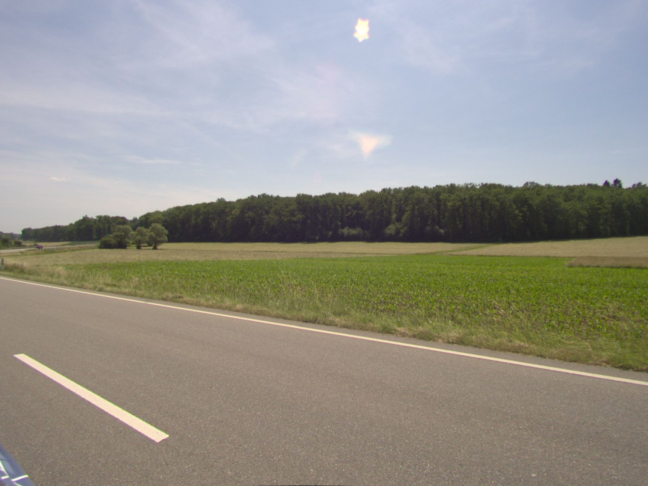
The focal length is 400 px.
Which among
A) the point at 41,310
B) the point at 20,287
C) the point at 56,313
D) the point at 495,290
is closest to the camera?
the point at 56,313

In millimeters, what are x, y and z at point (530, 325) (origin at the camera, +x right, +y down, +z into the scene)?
(6867, 2664, 13764)

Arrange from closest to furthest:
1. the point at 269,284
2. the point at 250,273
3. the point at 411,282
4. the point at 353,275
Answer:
the point at 411,282 < the point at 269,284 < the point at 353,275 < the point at 250,273

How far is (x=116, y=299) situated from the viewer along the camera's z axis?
12.2 meters

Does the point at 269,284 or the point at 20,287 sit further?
the point at 269,284

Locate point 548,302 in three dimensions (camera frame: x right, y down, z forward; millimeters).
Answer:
(9198, 2371, 16990)

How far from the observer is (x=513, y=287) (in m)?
23.1

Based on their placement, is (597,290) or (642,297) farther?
(597,290)

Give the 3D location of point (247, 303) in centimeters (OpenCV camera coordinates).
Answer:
(-230, 177, 1208)

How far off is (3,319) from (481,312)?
1457 cm

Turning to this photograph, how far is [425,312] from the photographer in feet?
52.0

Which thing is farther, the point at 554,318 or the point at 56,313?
the point at 554,318

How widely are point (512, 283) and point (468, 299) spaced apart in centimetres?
933

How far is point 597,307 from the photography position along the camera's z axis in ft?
51.8

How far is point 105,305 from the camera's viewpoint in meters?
10.8

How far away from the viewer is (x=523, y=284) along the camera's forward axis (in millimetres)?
25025

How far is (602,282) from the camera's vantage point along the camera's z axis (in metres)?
25.9

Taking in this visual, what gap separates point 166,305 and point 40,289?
8.84m

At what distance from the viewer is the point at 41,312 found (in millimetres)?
9540

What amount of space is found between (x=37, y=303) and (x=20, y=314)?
2074 mm

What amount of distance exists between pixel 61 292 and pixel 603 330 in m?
18.4

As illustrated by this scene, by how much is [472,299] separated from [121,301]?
47.6 feet

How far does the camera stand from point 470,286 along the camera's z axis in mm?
23250
